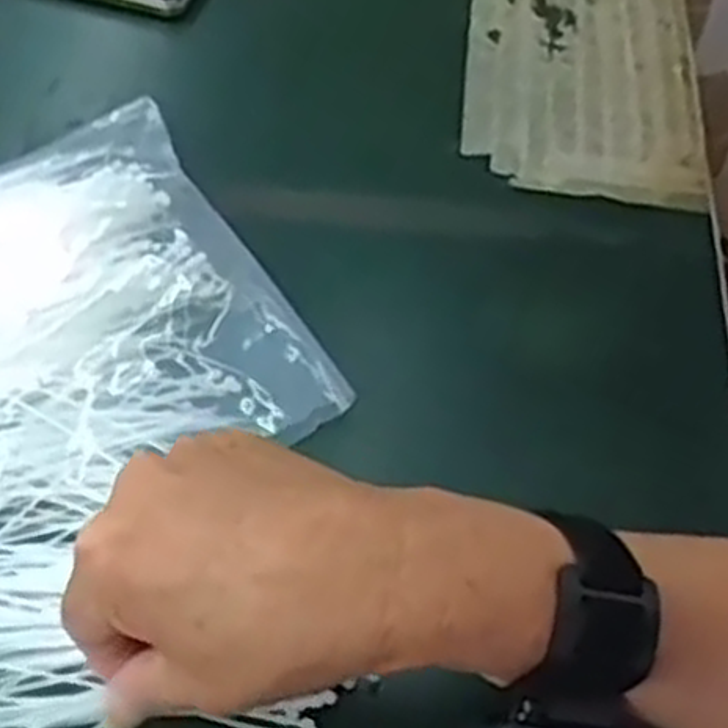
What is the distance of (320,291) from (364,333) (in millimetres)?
31

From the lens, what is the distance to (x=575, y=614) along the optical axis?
344mm

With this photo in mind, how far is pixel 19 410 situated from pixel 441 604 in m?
0.233

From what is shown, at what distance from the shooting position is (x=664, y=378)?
545 mm

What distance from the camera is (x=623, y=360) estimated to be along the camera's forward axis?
21.61 inches

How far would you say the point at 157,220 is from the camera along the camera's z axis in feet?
1.831

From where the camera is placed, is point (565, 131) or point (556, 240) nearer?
point (556, 240)

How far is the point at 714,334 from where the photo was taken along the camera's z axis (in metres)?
0.558

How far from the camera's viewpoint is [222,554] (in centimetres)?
34.0

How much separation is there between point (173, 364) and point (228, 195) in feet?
0.357

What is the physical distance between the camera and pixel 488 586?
33.6 centimetres

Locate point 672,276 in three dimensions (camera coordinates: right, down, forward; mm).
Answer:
(152, -42, 576)

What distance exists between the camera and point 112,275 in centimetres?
52.9

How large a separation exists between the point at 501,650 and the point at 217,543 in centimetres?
9.1

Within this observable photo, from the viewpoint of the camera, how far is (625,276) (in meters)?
0.575

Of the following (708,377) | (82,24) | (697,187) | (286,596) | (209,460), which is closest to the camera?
(286,596)

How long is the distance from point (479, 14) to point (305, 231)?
220 millimetres

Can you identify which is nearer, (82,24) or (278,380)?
(278,380)

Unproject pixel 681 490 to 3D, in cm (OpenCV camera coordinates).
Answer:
(14.2, 5.6, 50.9)

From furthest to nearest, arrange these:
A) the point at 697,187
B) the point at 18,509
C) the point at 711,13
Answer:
1. the point at 711,13
2. the point at 697,187
3. the point at 18,509

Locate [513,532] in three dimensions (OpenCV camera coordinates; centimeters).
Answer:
(4.7, 5.2, 35.4)

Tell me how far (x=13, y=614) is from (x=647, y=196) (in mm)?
379

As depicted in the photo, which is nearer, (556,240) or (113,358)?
(113,358)
